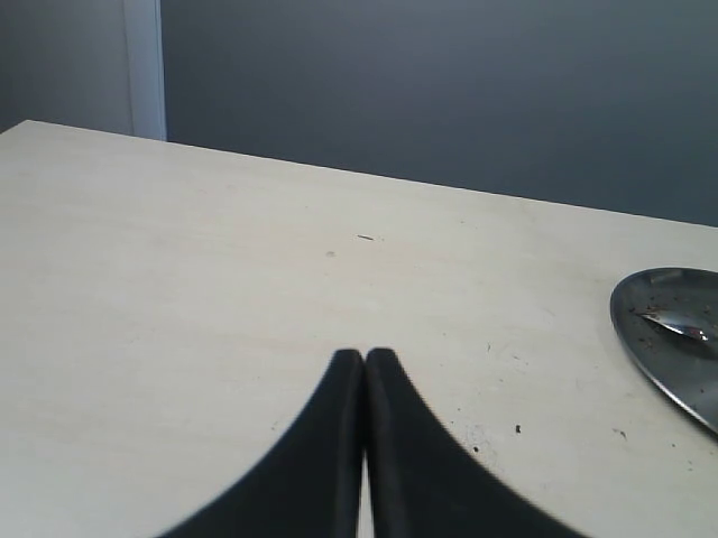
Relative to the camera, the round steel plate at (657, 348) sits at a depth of 470 mm.
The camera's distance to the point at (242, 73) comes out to 1005 mm.
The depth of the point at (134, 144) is 703 mm.
